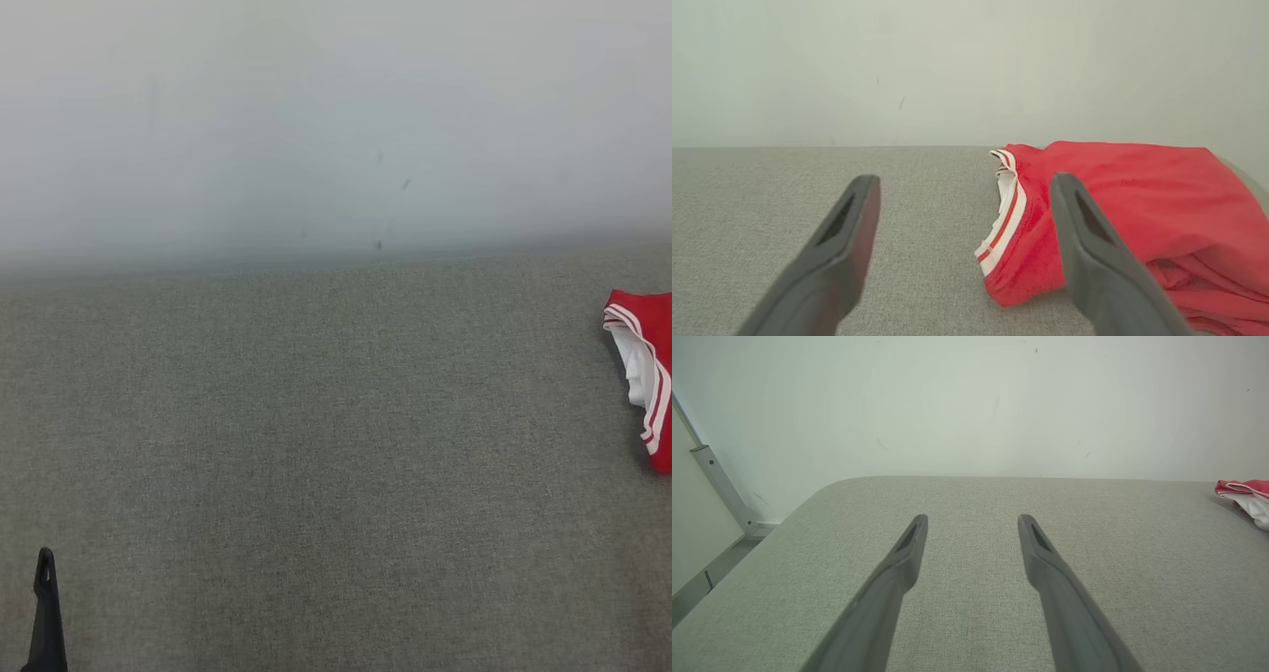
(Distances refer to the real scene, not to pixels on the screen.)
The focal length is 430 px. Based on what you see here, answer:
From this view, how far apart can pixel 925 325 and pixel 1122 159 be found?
0.199 m

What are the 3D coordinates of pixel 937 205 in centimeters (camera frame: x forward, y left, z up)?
(39.5, 3.0, -3.3)

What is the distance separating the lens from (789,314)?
0.075 m

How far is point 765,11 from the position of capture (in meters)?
0.583

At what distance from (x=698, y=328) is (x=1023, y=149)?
10.92 inches

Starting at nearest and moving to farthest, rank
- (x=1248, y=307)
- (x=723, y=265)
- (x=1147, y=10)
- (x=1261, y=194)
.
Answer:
(x=1248, y=307)
(x=723, y=265)
(x=1261, y=194)
(x=1147, y=10)

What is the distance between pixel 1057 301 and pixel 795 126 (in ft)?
1.710

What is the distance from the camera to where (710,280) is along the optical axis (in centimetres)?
31.8

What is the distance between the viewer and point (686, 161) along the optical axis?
0.481 m

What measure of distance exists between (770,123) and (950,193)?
40.1 cm

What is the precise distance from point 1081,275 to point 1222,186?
0.309m

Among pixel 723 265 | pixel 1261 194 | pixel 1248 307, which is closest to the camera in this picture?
pixel 1248 307

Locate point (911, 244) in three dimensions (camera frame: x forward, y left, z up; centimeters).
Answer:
(34.7, 4.8, -6.1)

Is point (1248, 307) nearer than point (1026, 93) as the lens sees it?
Yes

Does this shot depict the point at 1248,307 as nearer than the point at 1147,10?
Yes

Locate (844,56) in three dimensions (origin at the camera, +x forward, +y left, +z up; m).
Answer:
(0.613, 0.183, 0.160)

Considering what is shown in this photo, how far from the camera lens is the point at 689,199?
406mm

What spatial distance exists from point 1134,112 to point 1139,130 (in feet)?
0.106

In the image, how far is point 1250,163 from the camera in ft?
2.257

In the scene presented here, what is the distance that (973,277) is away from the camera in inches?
12.53

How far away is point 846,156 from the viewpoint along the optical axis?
0.490 meters

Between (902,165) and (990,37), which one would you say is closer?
(902,165)

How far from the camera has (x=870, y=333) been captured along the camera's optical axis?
28.1 cm
